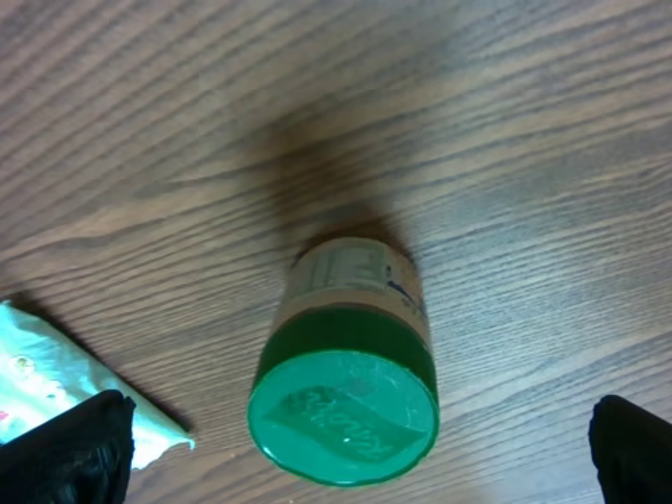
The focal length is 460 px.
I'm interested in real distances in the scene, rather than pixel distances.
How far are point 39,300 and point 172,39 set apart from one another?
153 millimetres

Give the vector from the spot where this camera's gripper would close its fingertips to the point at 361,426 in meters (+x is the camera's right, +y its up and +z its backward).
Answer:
(0.001, -0.024, -0.057)

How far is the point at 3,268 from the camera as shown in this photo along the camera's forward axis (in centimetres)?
23.8

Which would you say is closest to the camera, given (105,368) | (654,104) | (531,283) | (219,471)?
(654,104)

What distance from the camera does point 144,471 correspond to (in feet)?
0.99

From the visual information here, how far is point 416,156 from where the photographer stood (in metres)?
0.19

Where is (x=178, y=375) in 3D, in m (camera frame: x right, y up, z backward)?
(-0.087, -0.069, -0.262)

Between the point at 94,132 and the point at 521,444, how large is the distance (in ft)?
0.92

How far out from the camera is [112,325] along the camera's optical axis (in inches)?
9.81

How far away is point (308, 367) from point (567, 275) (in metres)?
0.14

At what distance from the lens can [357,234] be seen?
0.697 ft

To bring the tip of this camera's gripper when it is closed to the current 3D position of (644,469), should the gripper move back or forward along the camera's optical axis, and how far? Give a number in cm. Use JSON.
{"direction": "back", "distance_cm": 2.1}

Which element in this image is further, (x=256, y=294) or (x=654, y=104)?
(x=256, y=294)

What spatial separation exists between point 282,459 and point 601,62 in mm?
191

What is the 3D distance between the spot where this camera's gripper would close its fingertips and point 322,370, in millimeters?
50

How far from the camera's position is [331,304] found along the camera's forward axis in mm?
161

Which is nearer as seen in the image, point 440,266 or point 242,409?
point 440,266

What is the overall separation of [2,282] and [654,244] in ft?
1.05

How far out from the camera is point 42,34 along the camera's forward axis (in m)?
0.19

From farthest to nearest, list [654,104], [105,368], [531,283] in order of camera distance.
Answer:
[105,368]
[531,283]
[654,104]

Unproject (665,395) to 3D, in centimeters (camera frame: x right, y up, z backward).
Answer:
(18.7, -8.2, -24.1)

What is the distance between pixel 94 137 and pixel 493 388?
0.767 feet

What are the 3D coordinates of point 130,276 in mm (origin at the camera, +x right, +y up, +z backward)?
(-101, -12, -234)

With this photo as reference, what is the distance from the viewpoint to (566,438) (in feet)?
0.86

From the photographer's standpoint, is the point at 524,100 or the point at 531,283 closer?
the point at 524,100

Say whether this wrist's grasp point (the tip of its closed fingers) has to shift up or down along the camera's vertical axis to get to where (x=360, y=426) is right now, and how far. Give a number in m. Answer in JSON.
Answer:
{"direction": "down", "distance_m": 0.024}

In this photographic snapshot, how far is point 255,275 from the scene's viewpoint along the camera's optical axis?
8.96 inches
